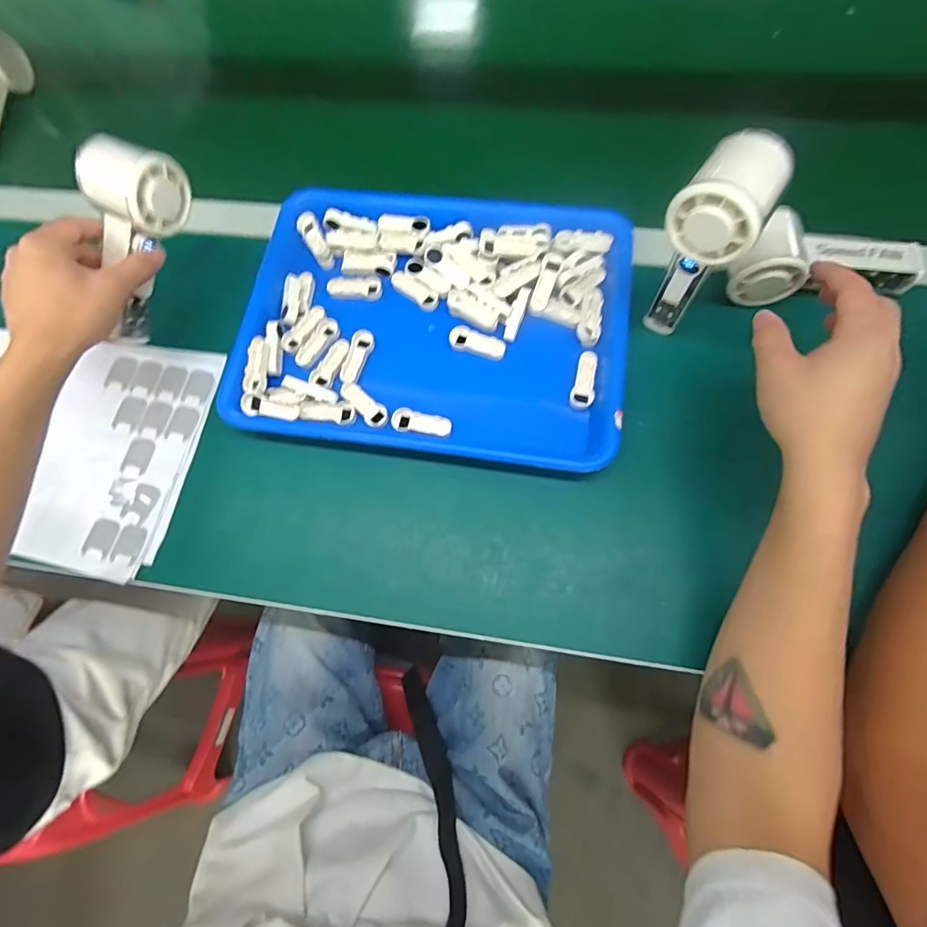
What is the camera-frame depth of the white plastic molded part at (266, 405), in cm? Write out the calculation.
Edge pixels: (240, 402), (299, 411)
Actual size across the line of sight ≈ 5.2 cm
Apparent size = √((299 - 240)² + (411 - 402)²) = 60 px
Focal length ≈ 480 px
Distance from the camera = focal length · actual size / apparent size = 480 · 5.2 / 60 = 41.6 cm
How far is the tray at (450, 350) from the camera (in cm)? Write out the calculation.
Edge pixels: (244, 310), (626, 352)
Actual size across the line of sight ≈ 34.6 cm
Apparent size = √((626 - 244)² + (352 - 310)²) = 384 px
Distance from the camera = focal length · actual size / apparent size = 480 · 34.6 / 384 = 43.2 cm
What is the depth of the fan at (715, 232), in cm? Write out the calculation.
Edge pixels: (782, 138), (646, 327)
Actual size across the line of sight ≈ 17.3 cm
Apparent size = √((782 - 646)² + (327 - 138)²) = 233 px
Distance from the camera = focal length · actual size / apparent size = 480 · 17.3 / 233 = 35.6 cm
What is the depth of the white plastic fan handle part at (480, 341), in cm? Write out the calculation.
Edge pixels: (448, 334), (505, 353)
Actual size across the line of sight ≈ 5.3 cm
Apparent size = √((505 - 448)² + (353 - 334)²) = 60 px
Distance from the camera = focal length · actual size / apparent size = 480 · 5.3 / 60 = 42.4 cm
